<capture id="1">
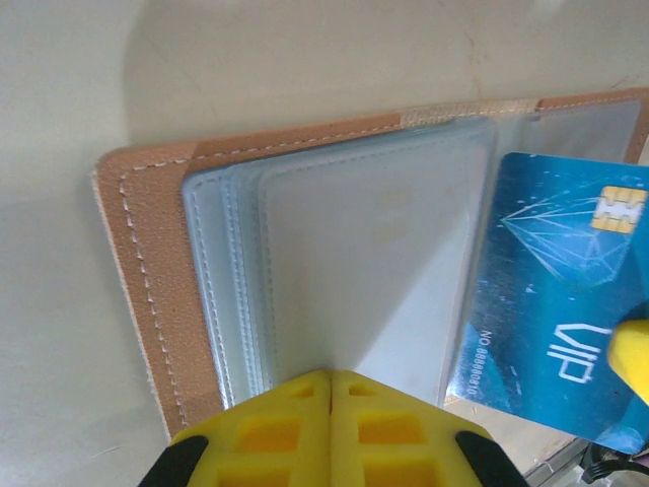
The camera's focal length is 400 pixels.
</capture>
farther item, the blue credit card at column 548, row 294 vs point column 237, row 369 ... the blue credit card at column 548, row 294
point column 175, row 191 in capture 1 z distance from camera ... 2.6 inches
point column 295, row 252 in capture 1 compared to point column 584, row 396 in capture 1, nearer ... point column 295, row 252 in capture 1
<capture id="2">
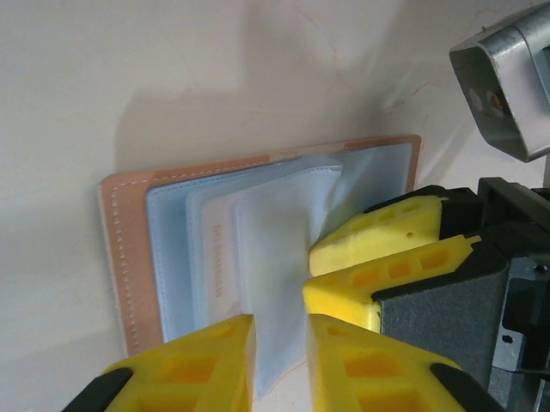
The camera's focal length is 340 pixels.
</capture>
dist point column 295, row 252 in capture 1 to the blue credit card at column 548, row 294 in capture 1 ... 2.9 inches
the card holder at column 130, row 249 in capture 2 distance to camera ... 4.2 inches
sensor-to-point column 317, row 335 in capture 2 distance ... 3.0 inches
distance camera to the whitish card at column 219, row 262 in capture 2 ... 5.0 inches
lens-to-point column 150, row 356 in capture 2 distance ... 2.7 inches
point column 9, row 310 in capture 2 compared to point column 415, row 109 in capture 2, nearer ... point column 9, row 310 in capture 2
